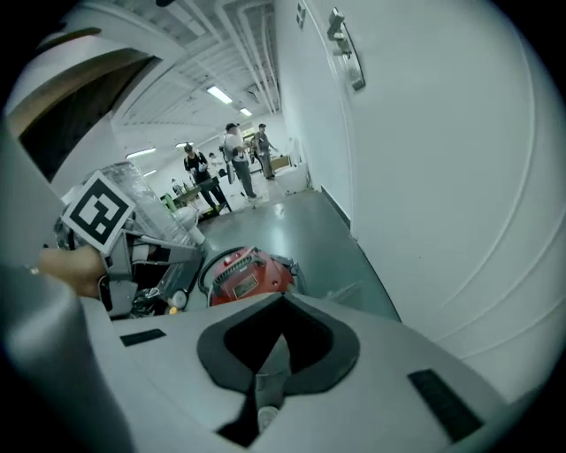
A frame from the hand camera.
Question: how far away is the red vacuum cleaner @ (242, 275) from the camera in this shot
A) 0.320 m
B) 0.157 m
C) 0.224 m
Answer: A

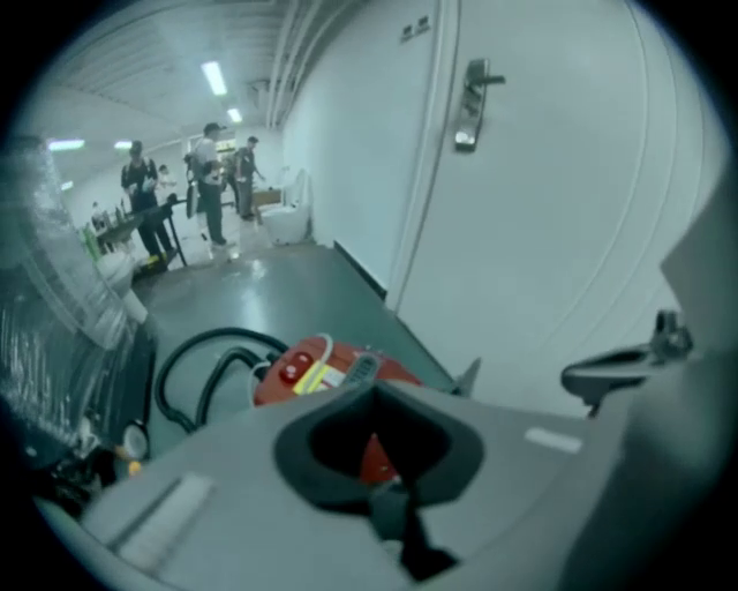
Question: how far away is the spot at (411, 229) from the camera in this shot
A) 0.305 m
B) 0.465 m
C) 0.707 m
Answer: C

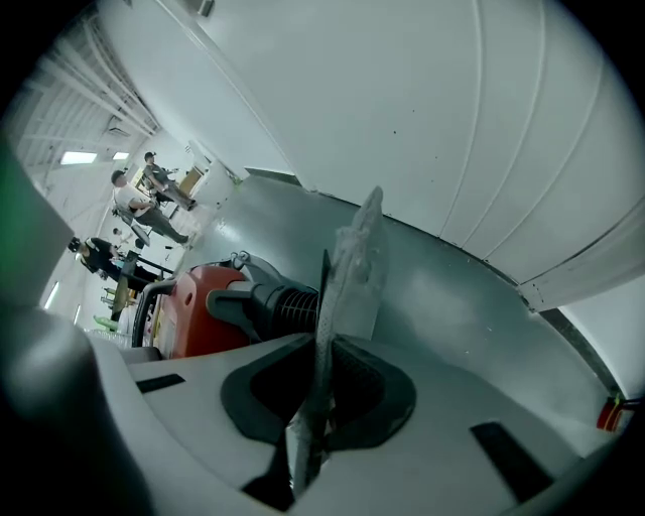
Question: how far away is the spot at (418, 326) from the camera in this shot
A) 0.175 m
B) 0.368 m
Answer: B

